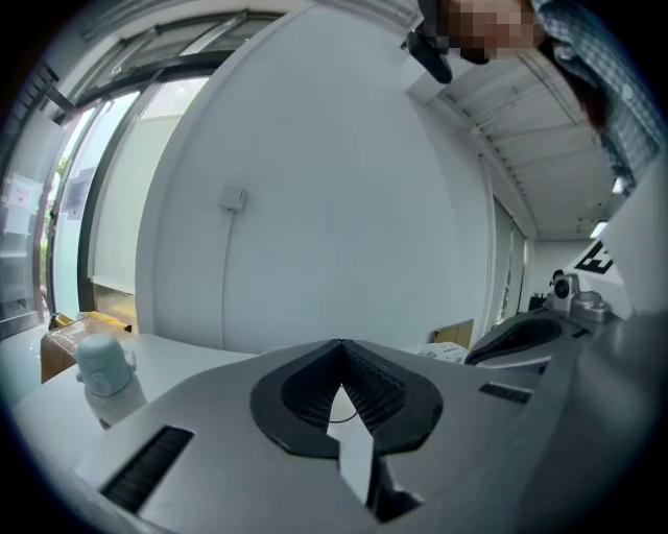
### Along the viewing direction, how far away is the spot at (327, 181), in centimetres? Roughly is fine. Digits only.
57

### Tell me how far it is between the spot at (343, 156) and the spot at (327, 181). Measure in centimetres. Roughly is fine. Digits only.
15

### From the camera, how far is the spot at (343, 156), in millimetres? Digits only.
592

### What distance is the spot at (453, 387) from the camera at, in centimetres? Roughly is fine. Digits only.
4

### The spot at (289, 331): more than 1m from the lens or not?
no

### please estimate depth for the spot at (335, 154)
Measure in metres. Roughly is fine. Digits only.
0.58

